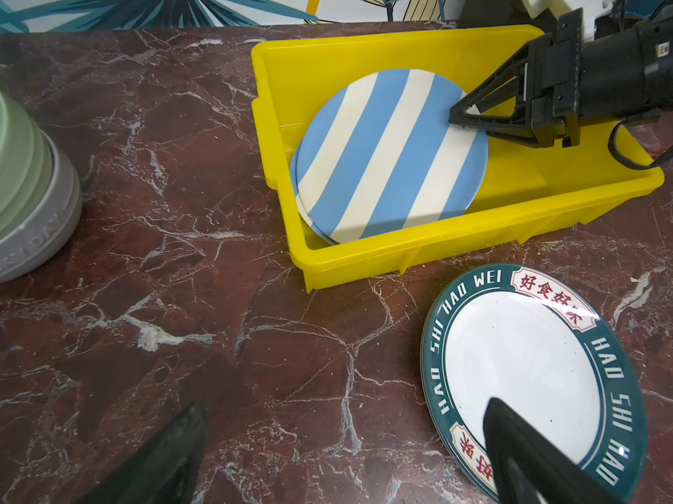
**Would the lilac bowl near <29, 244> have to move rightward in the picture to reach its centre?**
yes

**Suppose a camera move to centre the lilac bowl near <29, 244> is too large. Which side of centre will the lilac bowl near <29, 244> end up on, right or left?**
right

